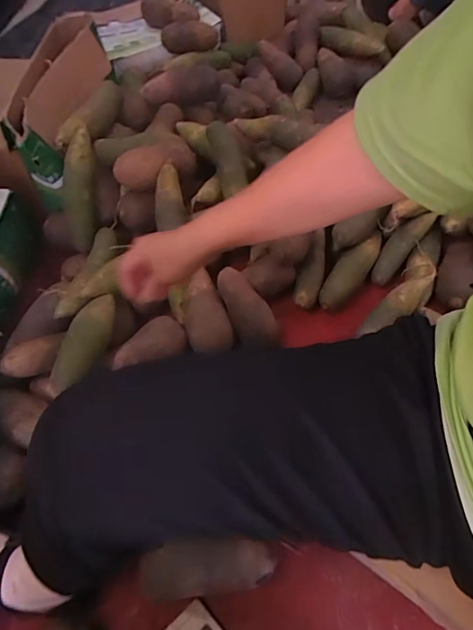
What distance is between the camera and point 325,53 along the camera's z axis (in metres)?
1.136

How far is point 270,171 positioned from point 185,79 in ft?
2.397

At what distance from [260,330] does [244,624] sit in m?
0.422

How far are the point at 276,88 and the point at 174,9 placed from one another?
0.365 m

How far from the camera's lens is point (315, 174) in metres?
0.362

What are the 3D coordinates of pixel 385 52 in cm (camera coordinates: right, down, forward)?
(39.1, -69.0, 110.0)

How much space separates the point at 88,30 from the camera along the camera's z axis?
2.931 feet

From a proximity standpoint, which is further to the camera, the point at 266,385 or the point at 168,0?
the point at 168,0

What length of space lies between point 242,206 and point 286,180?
1.87 inches

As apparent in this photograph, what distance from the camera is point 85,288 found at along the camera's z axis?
706 mm

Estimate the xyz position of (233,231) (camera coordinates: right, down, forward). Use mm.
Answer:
(-3, -81, 405)

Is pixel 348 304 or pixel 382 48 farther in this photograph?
pixel 382 48

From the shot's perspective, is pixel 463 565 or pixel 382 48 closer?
pixel 463 565

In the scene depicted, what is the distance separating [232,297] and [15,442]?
0.403 m

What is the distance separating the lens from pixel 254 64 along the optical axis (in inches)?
47.31

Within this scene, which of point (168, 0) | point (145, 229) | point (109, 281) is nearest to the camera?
point (109, 281)

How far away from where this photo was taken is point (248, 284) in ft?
2.423

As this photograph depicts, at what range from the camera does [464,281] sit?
28.87 inches

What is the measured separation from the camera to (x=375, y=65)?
1115 mm

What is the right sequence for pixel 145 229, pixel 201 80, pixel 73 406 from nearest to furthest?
pixel 73 406 → pixel 145 229 → pixel 201 80

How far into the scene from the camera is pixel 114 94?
0.868 m

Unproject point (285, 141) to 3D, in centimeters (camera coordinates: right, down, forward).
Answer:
(9.2, -32.6, 78.6)

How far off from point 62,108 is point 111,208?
248mm
